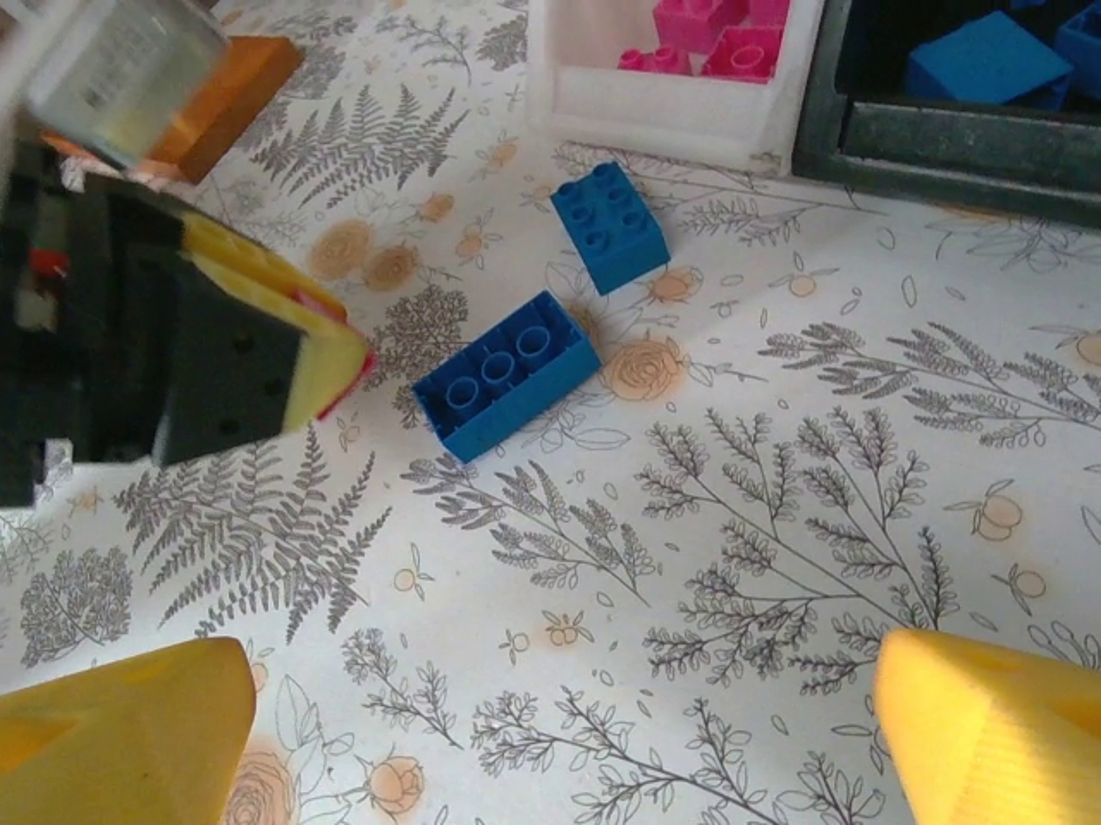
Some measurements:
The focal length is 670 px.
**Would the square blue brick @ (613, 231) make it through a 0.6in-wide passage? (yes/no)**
no

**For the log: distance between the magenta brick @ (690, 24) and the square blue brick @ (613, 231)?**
Just about 12.6cm.

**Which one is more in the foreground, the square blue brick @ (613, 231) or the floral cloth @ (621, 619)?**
The floral cloth, it seems.

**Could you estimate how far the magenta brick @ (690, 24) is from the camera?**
Looks like 31.0cm.

